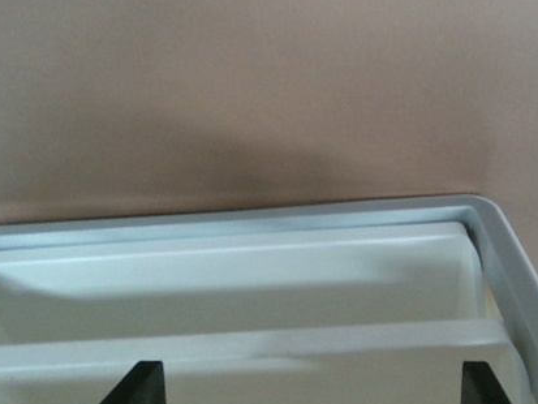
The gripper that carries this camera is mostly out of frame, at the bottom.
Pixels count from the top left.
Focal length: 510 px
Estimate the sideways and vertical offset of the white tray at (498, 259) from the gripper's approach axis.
right: 7.2 cm / up: 3.4 cm
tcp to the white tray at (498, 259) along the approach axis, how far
4.4 cm
